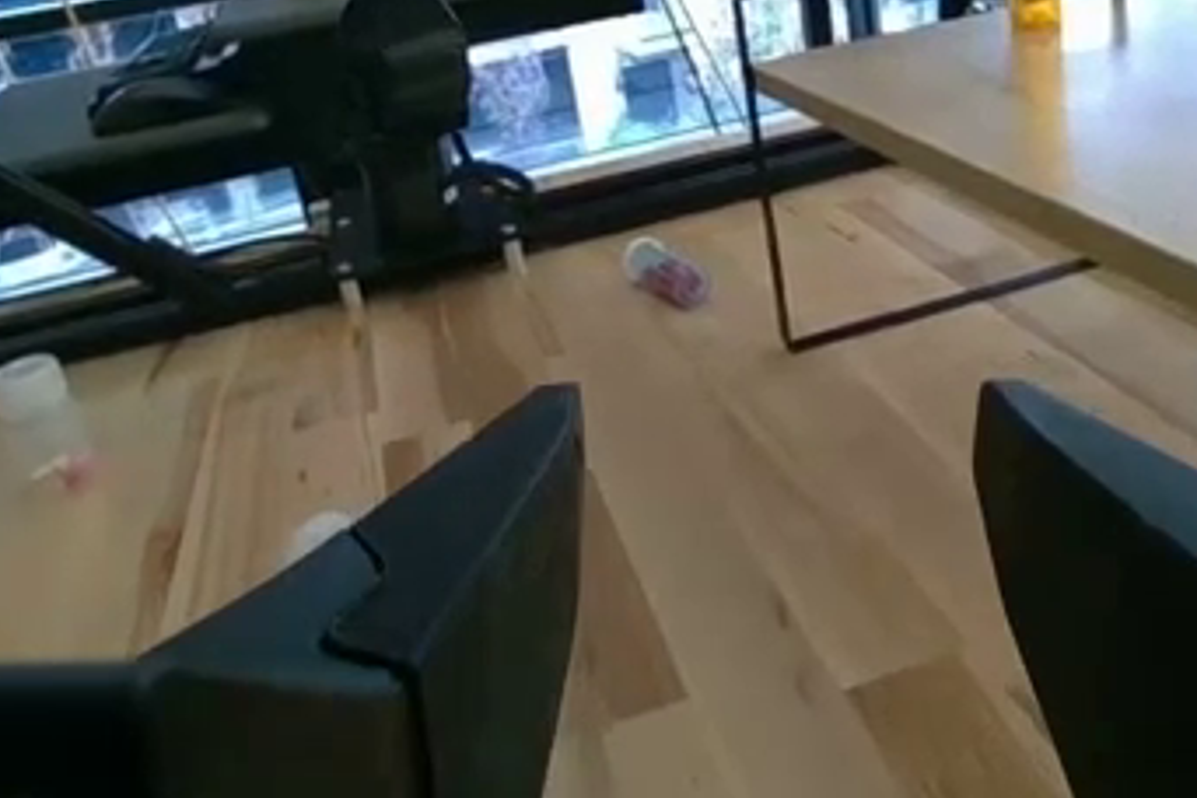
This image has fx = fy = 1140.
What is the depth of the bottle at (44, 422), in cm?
57.0
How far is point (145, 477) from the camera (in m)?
0.548
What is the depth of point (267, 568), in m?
0.457
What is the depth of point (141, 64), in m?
1.146
